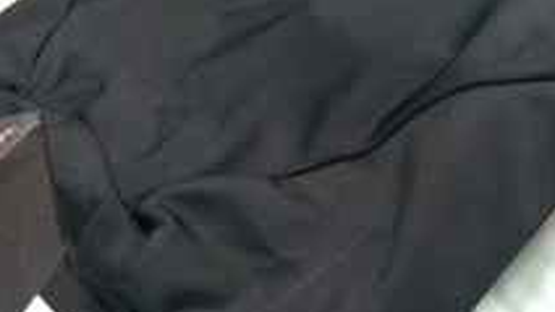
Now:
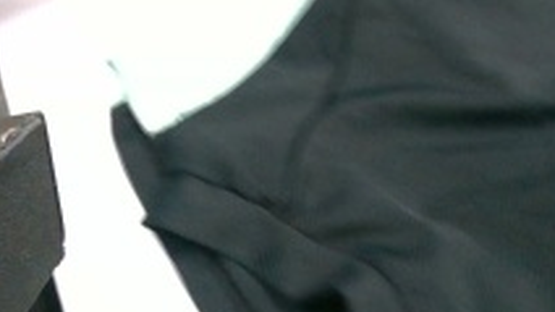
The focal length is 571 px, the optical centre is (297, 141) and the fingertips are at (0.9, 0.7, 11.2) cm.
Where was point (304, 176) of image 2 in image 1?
[46, 65]
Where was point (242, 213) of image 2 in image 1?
out of view
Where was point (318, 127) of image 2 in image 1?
[59, 26]
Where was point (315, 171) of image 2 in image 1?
[55, 60]
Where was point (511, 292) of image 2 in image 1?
[185, 124]
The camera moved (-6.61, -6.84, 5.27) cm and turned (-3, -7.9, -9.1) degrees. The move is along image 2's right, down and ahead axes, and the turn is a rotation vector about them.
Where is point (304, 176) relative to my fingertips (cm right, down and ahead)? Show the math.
In image 1: (46, 65)
Lens distortion: small
With the camera's turn undone = (46, 65) rotated by (3, 7.9, 9.1) degrees = (149, 7)
Disparity in y = 7 − 176 = -169 px
Pixels from centre = 7 − 141 = -134 px
Depth = (focal length × move down − pixels from centre × move ahead) / disparity = (571 × (-6.84) − (-134) × 5.27) / (-169) = (-3905.64 − (-706.18)) / (-169) = -3199.46 / (-169) = 18.9 cm
Right of the camera = (x − centre x) × depth / focal length = (304 − 297) × 18.9 / 571 = 0.2 cm
Down from the camera = (y − centre y) × depth / focal length = (176 − 141) × 18.9 / 571 = 1.2 cm
From the fingertips = (right, down, depth) − fingertips = (0.2, 1.2, 18.9) − (0.9, 0.7, 11.2) = (-0.7, 0.5, 7.7) cm
Between the fingers? no
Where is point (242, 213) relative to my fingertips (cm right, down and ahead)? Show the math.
In image 1: out of view, so can't triangulate
Estimated depth ≈ 18.5 cm
Right of the camera = (x − centre x) × depth / focal length = (242 − 297) × 18.5 / 571 = -1.8 cm
Down from the camera = (y − centre y) × depth / focal length = (213 − 141) × 18.5 / 571 = 2.3 cm
From the fingertips = (right, down, depth) − fingertips = (-1.8, 2.3, 18.5) − (0.9, 0.7, 11.2) = (-2.7, 1.6, 7.3) cm
Between the fingers? no
